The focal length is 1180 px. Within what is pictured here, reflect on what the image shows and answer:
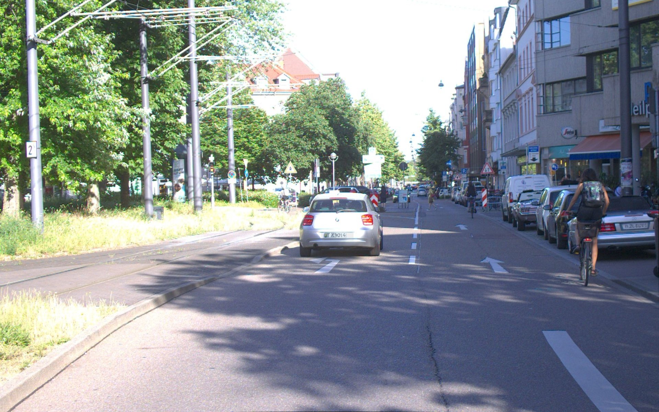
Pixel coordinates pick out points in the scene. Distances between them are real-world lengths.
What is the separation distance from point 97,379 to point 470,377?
3007 millimetres

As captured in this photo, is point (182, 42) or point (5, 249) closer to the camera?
point (5, 249)

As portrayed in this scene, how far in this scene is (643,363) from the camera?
1011 centimetres

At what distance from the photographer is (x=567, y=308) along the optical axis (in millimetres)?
14810

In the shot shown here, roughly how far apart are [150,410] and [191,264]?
1530cm

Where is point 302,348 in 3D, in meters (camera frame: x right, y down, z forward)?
(-0.23, 1.40, 11.27)

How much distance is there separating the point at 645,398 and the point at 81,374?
175 inches

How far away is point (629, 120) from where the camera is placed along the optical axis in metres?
46.1

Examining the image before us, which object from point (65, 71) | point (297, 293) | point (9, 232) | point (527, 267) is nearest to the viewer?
point (297, 293)

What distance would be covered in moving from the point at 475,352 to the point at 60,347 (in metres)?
3.81

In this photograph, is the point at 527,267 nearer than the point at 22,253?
Yes

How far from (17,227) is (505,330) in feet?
58.0

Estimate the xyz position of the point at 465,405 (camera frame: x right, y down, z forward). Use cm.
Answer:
(98, 144, 836)

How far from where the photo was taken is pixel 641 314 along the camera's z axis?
14.0 m

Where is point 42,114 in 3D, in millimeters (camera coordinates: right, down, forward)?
(-8003, -2424, 33040)

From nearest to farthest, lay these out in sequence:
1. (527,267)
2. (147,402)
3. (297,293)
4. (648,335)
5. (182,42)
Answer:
1. (147,402)
2. (648,335)
3. (297,293)
4. (527,267)
5. (182,42)

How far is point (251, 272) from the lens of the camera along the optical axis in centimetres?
2153

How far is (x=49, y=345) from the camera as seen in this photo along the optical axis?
10.8 m

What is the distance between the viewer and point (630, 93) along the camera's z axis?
45935mm

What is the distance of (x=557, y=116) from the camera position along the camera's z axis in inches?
2849

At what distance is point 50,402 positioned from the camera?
8.30 meters

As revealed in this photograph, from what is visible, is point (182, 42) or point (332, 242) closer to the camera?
point (332, 242)

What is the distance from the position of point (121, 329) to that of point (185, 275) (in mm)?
7665
